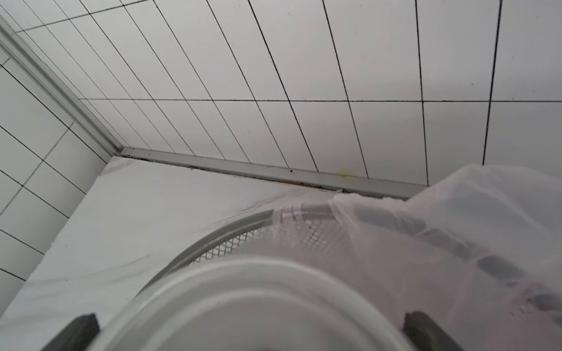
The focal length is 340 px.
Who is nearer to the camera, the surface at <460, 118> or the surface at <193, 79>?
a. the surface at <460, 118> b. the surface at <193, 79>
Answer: a
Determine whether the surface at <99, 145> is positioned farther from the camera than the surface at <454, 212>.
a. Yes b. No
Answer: a
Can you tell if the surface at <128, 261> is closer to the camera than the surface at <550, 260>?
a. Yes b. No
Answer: b
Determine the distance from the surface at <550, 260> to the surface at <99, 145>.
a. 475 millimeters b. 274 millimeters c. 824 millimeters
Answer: c
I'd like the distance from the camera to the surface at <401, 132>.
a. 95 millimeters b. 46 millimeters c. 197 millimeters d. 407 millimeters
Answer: d
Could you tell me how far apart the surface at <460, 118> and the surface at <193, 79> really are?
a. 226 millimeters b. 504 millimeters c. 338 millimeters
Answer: c
